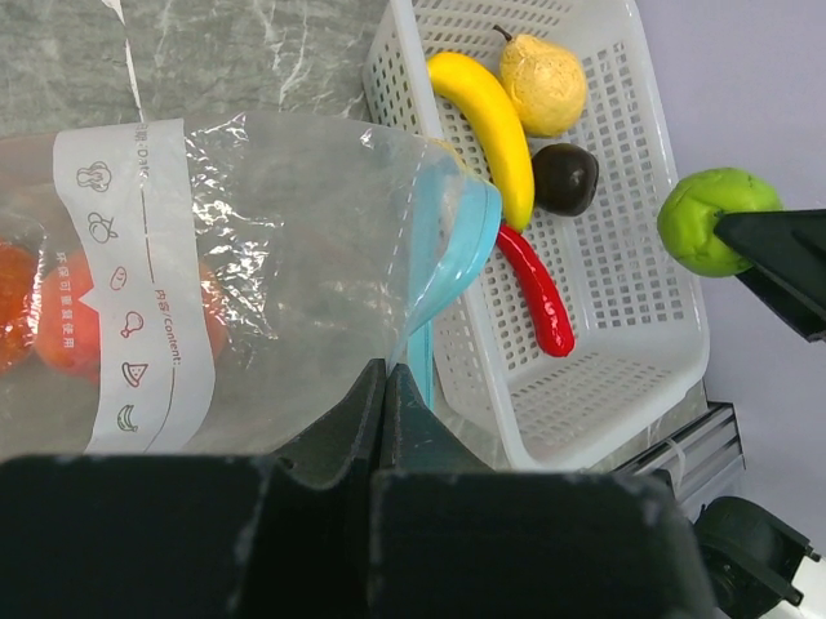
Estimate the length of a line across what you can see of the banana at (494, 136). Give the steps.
Real size: about 13.9 cm
Edges: (448, 52), (533, 205)
Size in pixels = sqrt((533 - 448)^2 + (205 - 52)^2) = 175 px
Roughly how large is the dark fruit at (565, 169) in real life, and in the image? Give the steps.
Real size: about 6.1 cm
Edges: (565, 143), (565, 216)
Size in pixels = 216 - 143 = 73 px
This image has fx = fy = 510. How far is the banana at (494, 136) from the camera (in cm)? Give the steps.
Distance from the camera = focal length * real size / size in pixels = 510 * 13.9 / 175 = 40.5 cm
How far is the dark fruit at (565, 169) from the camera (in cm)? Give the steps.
Distance from the camera = focal length * real size / size in pixels = 510 * 6.1 / 73 = 42.6 cm
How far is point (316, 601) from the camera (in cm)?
5.7
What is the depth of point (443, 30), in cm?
37.5
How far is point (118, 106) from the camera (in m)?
0.286
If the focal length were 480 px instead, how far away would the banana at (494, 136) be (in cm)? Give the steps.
Distance from the camera = focal length * real size / size in pixels = 480 * 13.9 / 175 = 38.1 cm
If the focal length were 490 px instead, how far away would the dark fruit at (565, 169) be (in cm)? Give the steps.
Distance from the camera = focal length * real size / size in pixels = 490 * 6.1 / 73 = 40.9 cm
